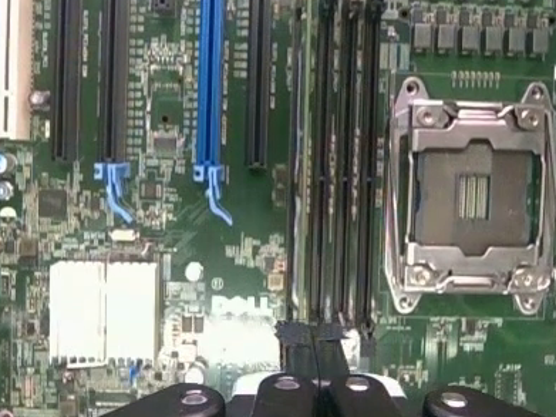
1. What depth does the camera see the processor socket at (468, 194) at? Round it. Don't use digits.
twenty-four centimetres
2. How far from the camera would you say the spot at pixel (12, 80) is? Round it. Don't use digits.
twenty-two centimetres
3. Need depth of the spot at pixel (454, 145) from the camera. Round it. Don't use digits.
twenty-four centimetres
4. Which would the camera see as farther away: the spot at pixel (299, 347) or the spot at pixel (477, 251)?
the spot at pixel (477, 251)
